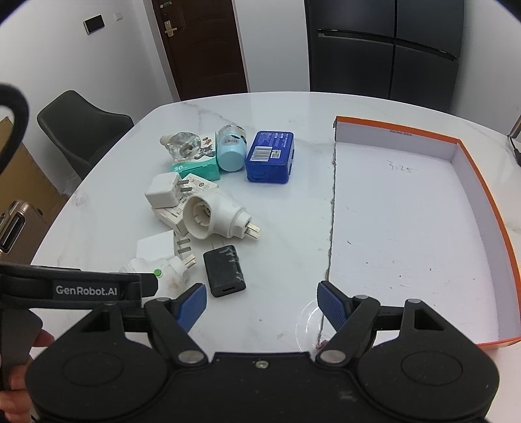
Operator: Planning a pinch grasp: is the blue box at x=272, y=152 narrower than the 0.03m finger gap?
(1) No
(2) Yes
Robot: (1) No
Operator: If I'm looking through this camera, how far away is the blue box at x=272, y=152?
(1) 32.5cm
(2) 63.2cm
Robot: (1) 32.5cm
